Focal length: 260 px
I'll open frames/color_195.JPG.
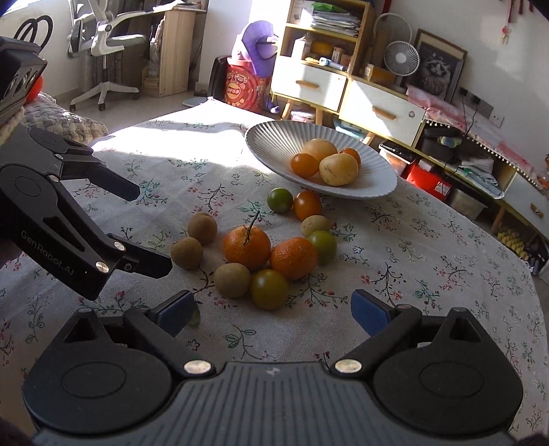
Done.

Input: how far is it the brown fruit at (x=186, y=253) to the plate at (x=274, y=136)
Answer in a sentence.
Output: The real-world distance between the brown fruit at (x=186, y=253) and the plate at (x=274, y=136) is approximately 0.235 metres.
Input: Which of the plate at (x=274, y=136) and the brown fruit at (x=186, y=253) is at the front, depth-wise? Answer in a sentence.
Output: Between the plate at (x=274, y=136) and the brown fruit at (x=186, y=253), the one that comes first in depth is the brown fruit.
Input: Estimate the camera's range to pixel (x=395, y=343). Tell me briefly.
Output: Pixel (x=395, y=343) appears at a camera distance of 0.064 metres.
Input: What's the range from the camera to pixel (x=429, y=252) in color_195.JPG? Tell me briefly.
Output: Pixel (x=429, y=252) in color_195.JPG sits 0.261 metres from the camera.
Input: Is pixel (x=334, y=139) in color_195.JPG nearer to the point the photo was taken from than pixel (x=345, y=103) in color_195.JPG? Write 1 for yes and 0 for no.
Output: 1
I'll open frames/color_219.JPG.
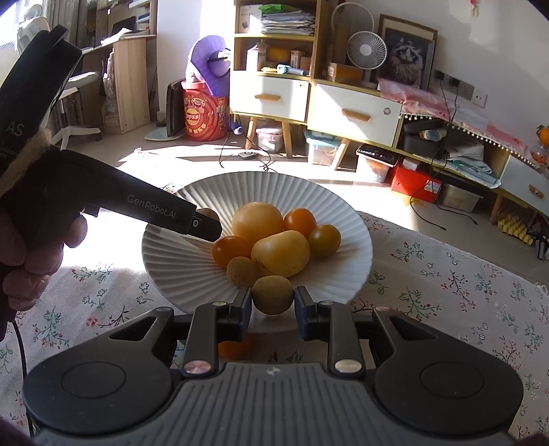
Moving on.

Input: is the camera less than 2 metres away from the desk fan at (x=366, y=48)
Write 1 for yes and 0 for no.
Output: 1
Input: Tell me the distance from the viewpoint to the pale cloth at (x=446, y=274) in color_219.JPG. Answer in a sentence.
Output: The distance from the camera to the pale cloth at (x=446, y=274) in color_219.JPG comes out to 0.245 metres.
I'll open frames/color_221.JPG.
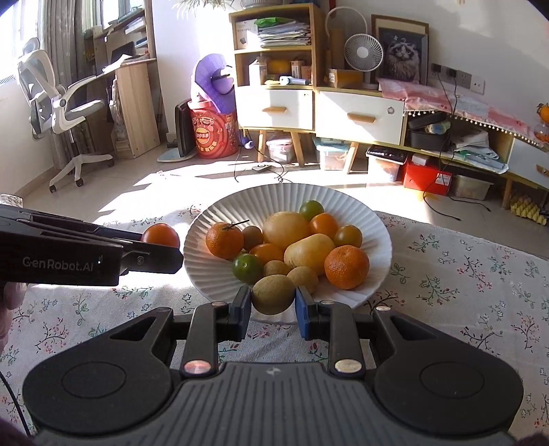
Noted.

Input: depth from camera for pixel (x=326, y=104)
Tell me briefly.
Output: The range from the camera to pixel (x=326, y=104) is 0.947 metres.
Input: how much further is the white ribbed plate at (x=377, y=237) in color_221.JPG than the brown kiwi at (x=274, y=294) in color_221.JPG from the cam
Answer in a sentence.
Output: How much farther the white ribbed plate at (x=377, y=237) in color_221.JPG is than the brown kiwi at (x=274, y=294) in color_221.JPG from the camera: 0.111 metres.
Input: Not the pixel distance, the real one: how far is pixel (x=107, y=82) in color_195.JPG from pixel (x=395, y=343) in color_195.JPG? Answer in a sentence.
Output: A string stretched from pixel (x=107, y=82) in color_195.JPG to pixel (x=395, y=343) in color_195.JPG would measure 2.077 metres.
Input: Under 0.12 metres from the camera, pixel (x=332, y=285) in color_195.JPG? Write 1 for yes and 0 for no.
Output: 0
